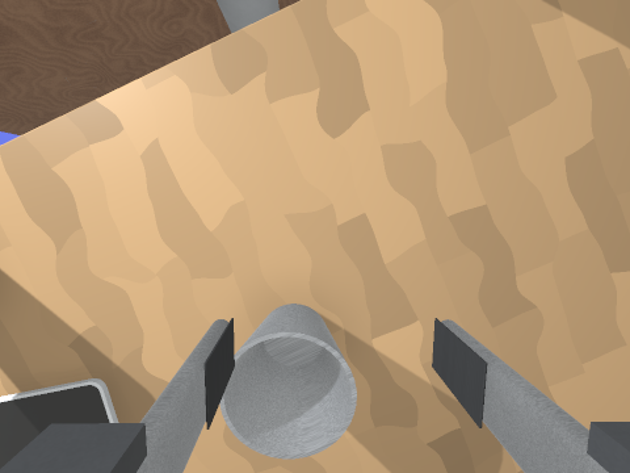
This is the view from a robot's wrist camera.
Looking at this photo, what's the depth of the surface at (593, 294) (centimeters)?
About 25.9 cm from the camera.
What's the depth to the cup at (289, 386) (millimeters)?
About 235 mm from the camera.
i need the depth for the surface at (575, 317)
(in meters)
Approximately 0.261 m.
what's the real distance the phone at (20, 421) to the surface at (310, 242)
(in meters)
0.299 m
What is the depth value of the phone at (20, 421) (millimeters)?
The depth is 253 mm.
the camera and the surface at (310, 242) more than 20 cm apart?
Yes.
